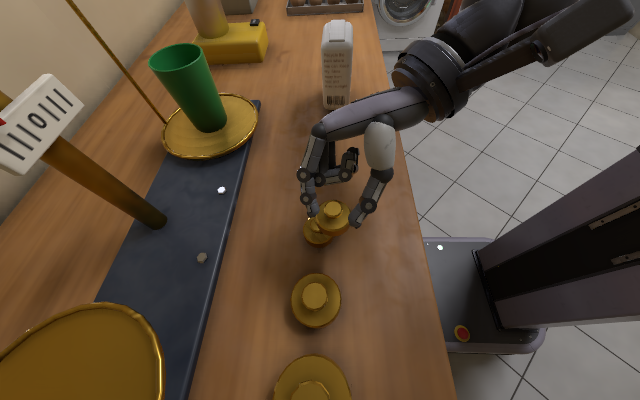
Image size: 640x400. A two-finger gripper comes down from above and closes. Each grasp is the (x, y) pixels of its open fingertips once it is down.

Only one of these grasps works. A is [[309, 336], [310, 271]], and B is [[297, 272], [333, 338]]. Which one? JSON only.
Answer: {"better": "B", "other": "blocked"}

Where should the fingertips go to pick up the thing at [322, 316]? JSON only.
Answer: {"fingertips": [[278, 297], [356, 305]]}

